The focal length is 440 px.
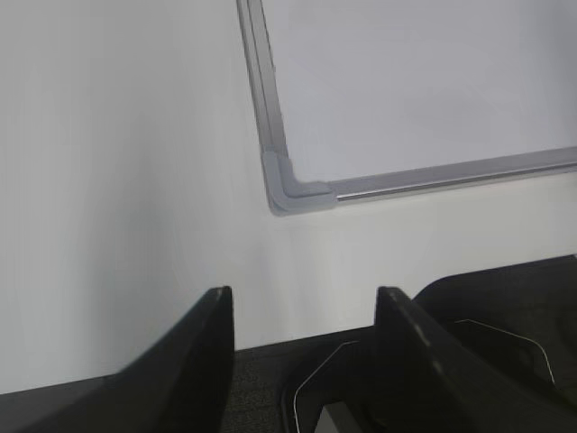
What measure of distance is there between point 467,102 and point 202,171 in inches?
8.34

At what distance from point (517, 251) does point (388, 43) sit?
0.187 m

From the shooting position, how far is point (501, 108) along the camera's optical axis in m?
0.350

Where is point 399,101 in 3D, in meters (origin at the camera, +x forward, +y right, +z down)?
(0.345, 0.086, -0.078)

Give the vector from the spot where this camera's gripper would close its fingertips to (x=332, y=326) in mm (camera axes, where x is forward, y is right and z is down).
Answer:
(188, 28, 51)

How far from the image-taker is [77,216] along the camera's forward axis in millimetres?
313

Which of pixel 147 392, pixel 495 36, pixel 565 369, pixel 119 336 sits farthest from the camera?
pixel 565 369

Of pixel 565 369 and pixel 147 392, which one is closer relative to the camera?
pixel 147 392

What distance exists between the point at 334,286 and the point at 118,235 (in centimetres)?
15.5

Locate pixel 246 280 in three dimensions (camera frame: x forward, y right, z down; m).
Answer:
(0.310, -0.029, 0.055)

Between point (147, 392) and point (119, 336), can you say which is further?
point (119, 336)

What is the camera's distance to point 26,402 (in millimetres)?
286

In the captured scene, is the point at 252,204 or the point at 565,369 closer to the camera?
the point at 252,204

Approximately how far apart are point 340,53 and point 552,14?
0.184 metres

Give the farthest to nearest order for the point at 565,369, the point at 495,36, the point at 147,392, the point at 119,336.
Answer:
the point at 565,369 > the point at 495,36 > the point at 119,336 > the point at 147,392

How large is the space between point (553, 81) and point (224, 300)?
1.172 feet

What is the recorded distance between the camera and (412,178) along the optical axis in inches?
13.00

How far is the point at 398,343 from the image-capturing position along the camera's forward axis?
9.9 centimetres

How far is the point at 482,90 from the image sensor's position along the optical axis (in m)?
0.352

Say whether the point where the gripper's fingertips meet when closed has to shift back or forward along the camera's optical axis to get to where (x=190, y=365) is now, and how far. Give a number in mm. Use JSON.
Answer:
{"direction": "back", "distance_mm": 36}

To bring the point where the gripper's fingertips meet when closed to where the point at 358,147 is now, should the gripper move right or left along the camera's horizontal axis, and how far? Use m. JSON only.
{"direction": "right", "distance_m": 0.050}

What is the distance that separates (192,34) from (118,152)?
0.362 feet

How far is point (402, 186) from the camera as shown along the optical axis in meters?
0.327

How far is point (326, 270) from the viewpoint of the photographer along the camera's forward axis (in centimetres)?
31.6

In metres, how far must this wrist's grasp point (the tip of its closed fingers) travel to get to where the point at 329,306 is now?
0.196

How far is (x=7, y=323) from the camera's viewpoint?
0.965ft

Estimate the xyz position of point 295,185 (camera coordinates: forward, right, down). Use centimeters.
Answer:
(32.2, 0.5, -1.2)
